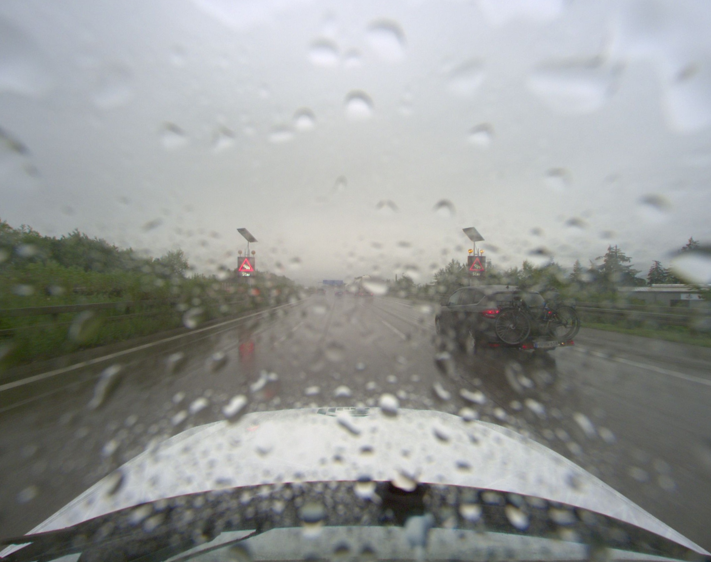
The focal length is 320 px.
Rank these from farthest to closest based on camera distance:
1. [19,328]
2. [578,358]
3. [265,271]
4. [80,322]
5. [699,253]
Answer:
[699,253], [265,271], [80,322], [19,328], [578,358]

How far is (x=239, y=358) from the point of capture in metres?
26.1

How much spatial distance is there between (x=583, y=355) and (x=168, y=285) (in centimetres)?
1377

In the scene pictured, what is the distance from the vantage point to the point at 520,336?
6015 millimetres

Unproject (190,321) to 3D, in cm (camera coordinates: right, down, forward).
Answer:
(-706, 171, 1330)

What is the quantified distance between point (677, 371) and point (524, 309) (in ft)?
9.20

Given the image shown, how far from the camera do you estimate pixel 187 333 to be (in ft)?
36.4

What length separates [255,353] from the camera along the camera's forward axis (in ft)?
86.4

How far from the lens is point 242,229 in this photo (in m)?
26.4

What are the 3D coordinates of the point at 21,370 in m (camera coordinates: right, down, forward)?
(-6.58, 1.75, 5.95)

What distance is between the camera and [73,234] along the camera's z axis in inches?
1457

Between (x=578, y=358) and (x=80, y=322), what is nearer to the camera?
(x=578, y=358)

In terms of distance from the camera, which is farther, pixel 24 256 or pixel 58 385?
pixel 24 256

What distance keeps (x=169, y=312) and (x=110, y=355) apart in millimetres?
4514

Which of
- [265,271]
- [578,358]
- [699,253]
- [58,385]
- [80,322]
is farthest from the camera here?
[699,253]

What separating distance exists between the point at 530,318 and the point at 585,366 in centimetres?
114

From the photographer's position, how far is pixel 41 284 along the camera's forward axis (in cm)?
895

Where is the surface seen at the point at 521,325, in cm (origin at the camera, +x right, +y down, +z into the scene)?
(307, 82, 614)

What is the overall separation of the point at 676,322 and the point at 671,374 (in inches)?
228

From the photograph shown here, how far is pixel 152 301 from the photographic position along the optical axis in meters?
11.4

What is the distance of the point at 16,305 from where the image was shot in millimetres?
7165

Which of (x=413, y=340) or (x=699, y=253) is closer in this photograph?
(x=413, y=340)

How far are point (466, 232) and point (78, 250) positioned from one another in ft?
130
